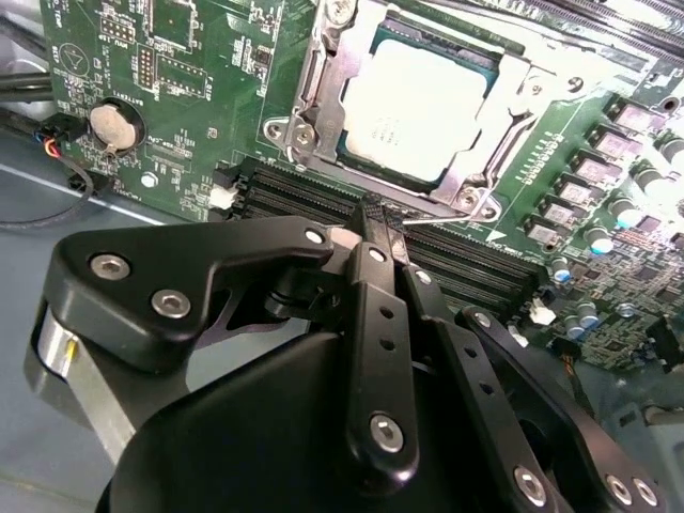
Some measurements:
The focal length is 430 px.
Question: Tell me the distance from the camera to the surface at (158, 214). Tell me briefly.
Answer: About 0.21m.

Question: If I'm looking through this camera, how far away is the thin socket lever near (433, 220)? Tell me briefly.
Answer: Around 0.18m.

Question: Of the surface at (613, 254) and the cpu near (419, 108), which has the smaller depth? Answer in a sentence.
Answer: The cpu near (419, 108) is closest.

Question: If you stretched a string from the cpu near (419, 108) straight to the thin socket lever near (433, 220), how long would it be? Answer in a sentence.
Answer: They're about 0.05m apart.

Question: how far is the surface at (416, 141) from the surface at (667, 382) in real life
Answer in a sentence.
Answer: They're about 0.16m apart.

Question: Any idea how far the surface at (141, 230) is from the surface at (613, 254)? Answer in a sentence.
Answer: It comes to 0.18m.

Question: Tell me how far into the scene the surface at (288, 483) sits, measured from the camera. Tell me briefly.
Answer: Around 0.06m.

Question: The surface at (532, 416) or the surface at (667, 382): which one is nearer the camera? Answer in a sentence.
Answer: The surface at (532, 416) is closest.

